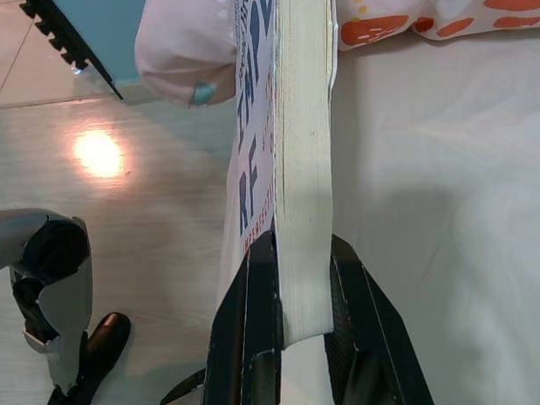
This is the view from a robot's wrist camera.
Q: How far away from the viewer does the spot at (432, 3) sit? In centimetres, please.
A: 22.6
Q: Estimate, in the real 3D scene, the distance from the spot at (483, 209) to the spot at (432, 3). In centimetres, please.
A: 13.5
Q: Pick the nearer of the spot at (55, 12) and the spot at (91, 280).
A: spot at (91, 280)
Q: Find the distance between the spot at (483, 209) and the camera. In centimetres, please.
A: 20.6
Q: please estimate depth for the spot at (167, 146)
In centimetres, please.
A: 88.8
